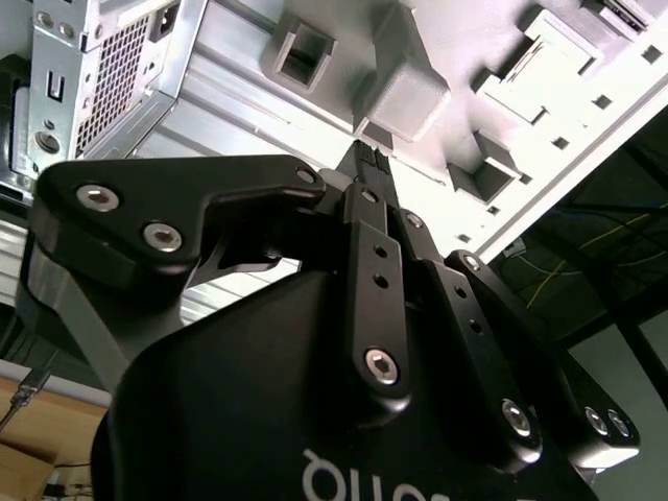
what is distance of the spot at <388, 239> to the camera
10.8 centimeters
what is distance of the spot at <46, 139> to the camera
16.8 centimeters
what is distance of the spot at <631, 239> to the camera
141.8 centimeters
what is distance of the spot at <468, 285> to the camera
11.1 centimeters
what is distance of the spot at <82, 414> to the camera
98.8 centimeters
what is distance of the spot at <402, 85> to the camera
17.0 centimeters
